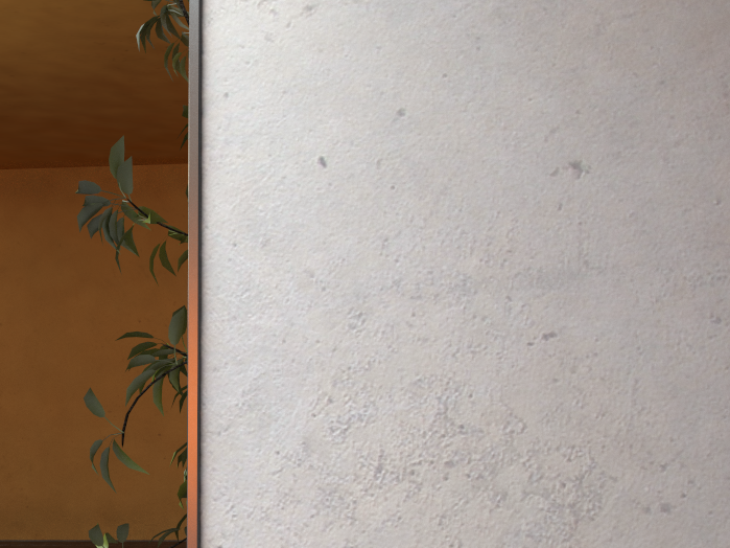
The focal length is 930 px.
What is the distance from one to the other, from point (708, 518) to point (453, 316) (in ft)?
1.72

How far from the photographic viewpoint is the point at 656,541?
1463mm

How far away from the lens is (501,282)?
1535mm

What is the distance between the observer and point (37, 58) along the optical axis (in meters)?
5.00

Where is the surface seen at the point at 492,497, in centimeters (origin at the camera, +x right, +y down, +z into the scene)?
(21, 37, 151)

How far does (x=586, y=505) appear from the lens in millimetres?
1483

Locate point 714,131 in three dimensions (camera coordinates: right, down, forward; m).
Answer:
(0.58, -0.24, 1.51)

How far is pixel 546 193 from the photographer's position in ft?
5.04

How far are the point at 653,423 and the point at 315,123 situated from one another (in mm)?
756

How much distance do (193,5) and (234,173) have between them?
30 centimetres

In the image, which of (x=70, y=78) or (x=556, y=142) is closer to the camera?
(x=556, y=142)

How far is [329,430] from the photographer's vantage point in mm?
1555

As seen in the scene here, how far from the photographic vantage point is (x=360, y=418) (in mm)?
1549

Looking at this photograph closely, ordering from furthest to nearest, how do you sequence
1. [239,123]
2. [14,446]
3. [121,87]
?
[14,446]
[121,87]
[239,123]

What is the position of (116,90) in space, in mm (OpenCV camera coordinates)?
(-1458, -1078, 5584)

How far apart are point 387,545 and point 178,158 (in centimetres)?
626

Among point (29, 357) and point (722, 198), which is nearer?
point (722, 198)

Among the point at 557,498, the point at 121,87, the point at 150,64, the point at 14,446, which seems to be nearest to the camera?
the point at 557,498

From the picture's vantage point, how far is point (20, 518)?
760cm

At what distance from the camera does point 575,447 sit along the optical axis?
1.49 meters

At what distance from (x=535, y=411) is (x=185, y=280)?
630 centimetres

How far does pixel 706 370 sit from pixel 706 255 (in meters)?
0.19

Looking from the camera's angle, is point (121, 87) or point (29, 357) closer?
point (121, 87)
